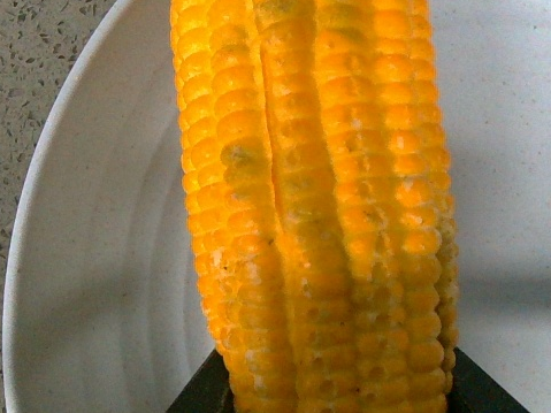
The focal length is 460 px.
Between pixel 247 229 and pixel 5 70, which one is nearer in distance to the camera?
pixel 247 229

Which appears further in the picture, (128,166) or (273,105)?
(128,166)

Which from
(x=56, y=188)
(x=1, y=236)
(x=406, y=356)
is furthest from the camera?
(x=1, y=236)

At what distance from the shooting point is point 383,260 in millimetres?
66

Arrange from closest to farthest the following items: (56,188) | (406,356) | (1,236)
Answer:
(406,356) → (56,188) → (1,236)

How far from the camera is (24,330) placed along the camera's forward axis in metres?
0.092

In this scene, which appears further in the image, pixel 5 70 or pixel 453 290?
pixel 5 70

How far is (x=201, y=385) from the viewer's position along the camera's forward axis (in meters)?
0.076

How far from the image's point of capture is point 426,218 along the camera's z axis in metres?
0.068

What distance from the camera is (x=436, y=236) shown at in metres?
0.068

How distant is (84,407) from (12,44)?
0.320ft

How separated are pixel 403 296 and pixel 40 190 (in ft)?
0.242

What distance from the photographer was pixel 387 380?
0.213ft

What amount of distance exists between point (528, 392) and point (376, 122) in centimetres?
8.3

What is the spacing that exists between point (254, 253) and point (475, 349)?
71 millimetres

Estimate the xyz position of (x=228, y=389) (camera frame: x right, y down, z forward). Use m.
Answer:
(-0.008, 0.030, 0.075)

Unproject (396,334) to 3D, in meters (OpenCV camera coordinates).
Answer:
(0.018, 0.019, 0.066)

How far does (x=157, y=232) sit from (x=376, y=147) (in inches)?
2.47

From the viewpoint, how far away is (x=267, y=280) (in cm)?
6.7

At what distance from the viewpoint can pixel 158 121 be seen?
104mm

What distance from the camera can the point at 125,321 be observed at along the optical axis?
10.5 cm

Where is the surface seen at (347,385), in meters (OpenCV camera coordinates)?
(0.011, 0.026, 0.065)

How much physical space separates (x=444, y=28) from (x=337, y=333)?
87 mm
